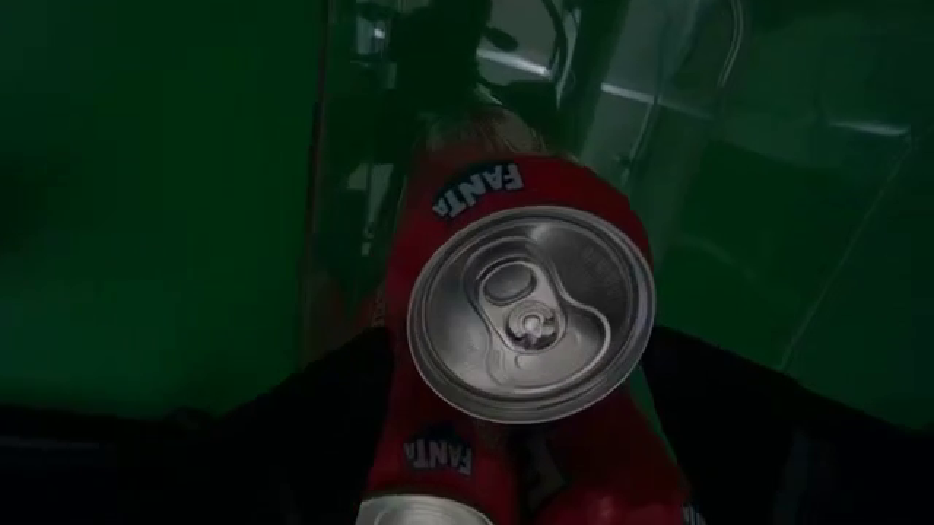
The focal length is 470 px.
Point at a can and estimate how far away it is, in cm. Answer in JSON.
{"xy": [520, 289], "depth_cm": 9.6}
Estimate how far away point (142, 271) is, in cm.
22.6
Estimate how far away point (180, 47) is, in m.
0.190
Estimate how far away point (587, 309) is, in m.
0.097
